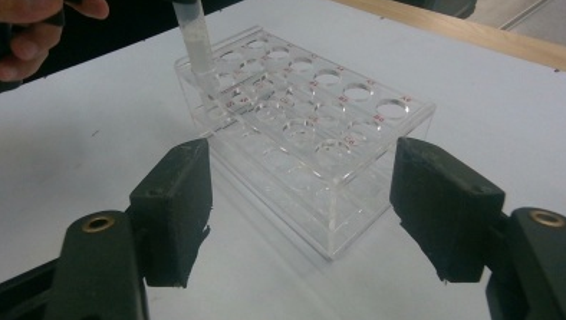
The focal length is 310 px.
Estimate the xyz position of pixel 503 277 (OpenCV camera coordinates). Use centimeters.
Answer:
(4.7, 2.5, 6.6)

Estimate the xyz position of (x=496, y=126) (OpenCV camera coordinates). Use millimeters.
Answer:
(174, -27, 255)

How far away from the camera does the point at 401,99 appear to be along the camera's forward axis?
0.176 meters

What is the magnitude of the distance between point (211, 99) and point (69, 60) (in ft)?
1.217

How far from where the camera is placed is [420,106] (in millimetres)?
170

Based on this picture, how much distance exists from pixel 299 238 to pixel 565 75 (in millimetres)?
302

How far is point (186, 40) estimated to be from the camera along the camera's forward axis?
198mm

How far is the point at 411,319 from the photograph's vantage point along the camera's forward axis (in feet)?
0.531

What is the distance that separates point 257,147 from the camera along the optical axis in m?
0.204

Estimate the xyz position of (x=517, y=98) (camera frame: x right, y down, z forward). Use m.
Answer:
(0.208, -0.055, 0.278)

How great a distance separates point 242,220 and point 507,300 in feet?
0.546

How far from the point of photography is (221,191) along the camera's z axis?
230 millimetres

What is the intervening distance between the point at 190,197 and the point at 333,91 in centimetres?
12.9

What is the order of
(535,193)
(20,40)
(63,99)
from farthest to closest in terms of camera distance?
(63,99), (535,193), (20,40)

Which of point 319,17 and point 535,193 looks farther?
point 319,17

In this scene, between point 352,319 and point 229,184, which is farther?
point 229,184

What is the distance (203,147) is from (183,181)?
0.021m

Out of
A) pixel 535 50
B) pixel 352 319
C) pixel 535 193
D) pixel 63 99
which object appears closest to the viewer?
pixel 352 319

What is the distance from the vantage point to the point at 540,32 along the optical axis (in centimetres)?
173.5

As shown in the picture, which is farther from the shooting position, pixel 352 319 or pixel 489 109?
pixel 489 109

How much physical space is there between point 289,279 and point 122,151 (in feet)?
0.603

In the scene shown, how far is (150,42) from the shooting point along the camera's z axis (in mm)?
412

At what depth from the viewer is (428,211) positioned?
84mm
